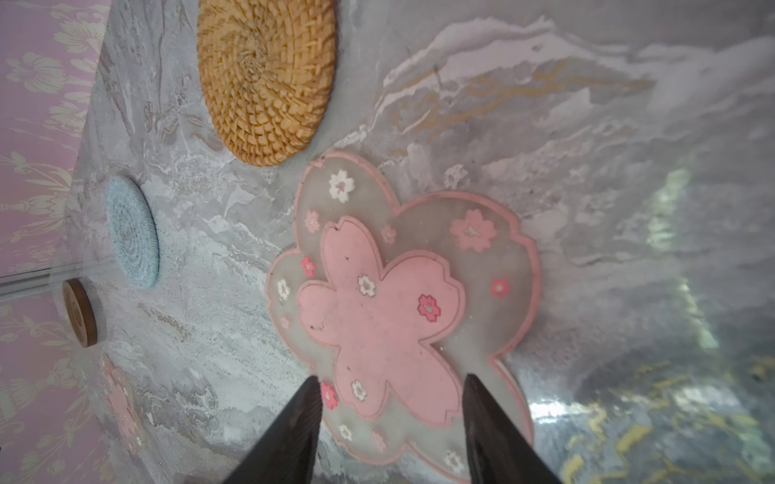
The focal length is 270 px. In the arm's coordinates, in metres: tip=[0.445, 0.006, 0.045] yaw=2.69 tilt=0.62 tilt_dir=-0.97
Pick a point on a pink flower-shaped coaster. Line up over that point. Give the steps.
Pink flower-shaped coaster: at (405, 291)
Going straight down, the gripper lands at: (422, 348)
Offset right in the picture ≈ -0.008 m
Offset up in the picture ≈ 0.024 m
Picture right, in the arm's axes = (cos(yaw), sin(yaw)) = (cos(2.69), sin(2.69)) = (-0.900, 0.436)
Picture up, in the arm's axes = (-sin(yaw), cos(yaw)) = (-0.436, -0.900)
Move = offset right × picture right + offset up × picture up = -0.008 × (-0.900, 0.436) + 0.024 × (-0.436, -0.900) = (-0.003, -0.025) m
Goal = tip + move = (0.445, 0.006) + (-0.003, -0.025) = (0.442, -0.019) m
Length of the move = √((-0.003)² + (-0.025)²) = 0.025 m
Already lined up (within 0.02 m)? 0.025 ≥ 0.02, so no
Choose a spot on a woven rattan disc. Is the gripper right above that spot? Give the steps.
Woven rattan disc: at (267, 42)
Going straight down, the gripper lands at: (422, 348)
Offset right in the picture ≈ -0.082 m
Offset up in the picture ≈ 0.129 m
Picture right, in the arm's axes = (cos(yaw), sin(yaw)) = (cos(2.69), sin(2.69)) = (-0.900, 0.436)
Picture up, in the arm's axes = (-sin(yaw), cos(yaw)) = (-0.436, -0.900)
Move = offset right × picture right + offset up × picture up = -0.082 × (-0.900, 0.436) + 0.129 × (-0.436, -0.900) = (0.018, -0.152) m
Goal = tip + move = (0.445, 0.006) + (0.018, -0.152) = (0.463, -0.146) m
Length of the move = √(0.018² + (-0.152)²) = 0.153 m
Lined up (within 0.02 m)? 0.153 ≥ 0.02, so no
